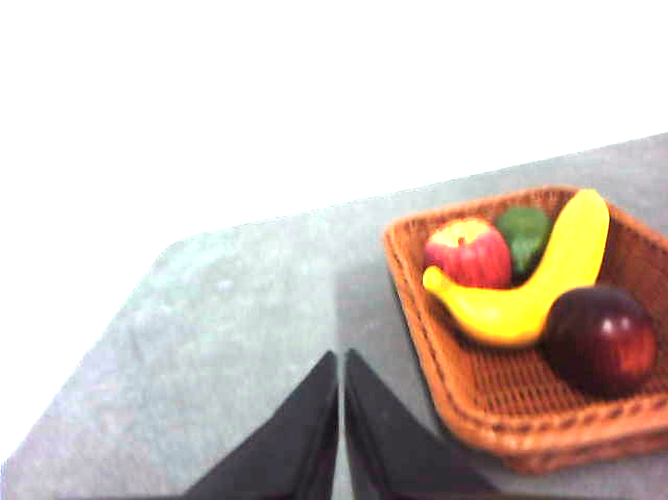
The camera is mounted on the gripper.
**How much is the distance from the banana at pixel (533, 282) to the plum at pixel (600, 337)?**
Roughly 3.1 inches

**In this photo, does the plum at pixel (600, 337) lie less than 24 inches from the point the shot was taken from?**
Yes

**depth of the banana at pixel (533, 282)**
Roughly 13.6 inches

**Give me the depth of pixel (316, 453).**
Roughly 3.4 inches

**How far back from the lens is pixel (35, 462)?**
Roughly 14.1 inches

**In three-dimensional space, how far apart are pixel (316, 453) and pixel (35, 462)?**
Roughly 14.9 inches

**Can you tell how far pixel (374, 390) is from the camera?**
Roughly 3.9 inches

